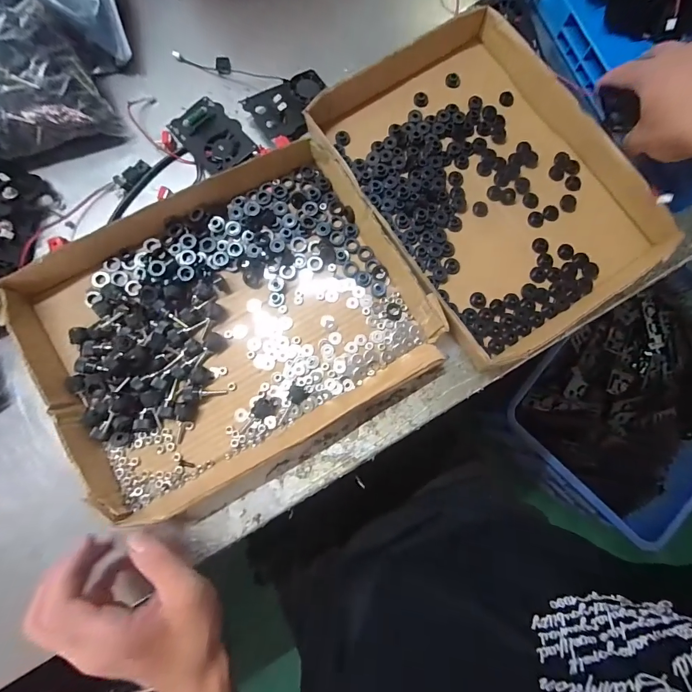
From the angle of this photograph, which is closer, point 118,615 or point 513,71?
point 118,615

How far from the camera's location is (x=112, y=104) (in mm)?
403

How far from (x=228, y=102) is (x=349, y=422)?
0.357 meters

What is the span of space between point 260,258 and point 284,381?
0.121 meters

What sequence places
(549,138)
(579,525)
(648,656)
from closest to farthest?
(648,656)
(549,138)
(579,525)

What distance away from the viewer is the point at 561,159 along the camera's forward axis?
0.361m

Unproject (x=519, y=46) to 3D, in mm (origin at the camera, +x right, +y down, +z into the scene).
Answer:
(180, -310, 356)

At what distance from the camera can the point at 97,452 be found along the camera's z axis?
1.069ft

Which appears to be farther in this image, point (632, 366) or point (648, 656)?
point (632, 366)

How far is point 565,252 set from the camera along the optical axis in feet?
1.137

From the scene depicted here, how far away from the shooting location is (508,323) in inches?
13.35

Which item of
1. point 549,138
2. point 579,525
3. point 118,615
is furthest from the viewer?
point 579,525

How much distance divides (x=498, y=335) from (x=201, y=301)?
28.2cm

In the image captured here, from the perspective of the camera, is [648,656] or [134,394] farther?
[134,394]

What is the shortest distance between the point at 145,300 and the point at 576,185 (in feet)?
1.433

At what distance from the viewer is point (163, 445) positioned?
33.1cm

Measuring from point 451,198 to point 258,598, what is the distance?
0.883m

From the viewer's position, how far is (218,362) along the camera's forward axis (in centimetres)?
34.4

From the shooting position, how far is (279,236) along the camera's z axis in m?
0.357

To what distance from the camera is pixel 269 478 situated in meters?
0.329

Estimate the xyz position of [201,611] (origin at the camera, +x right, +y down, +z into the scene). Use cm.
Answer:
(-10.7, 19.7, 28.3)

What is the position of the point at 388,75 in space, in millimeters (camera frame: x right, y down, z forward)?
(44, -277, 362)

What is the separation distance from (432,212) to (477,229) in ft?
0.163
